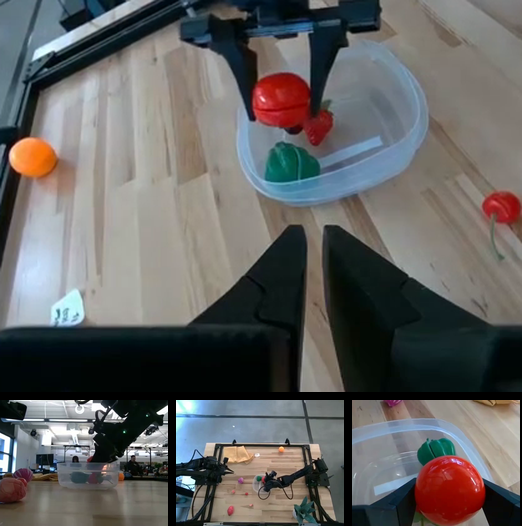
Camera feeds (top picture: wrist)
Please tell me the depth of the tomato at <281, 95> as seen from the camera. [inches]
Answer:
13.0
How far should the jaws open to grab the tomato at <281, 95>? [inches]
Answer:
1.9
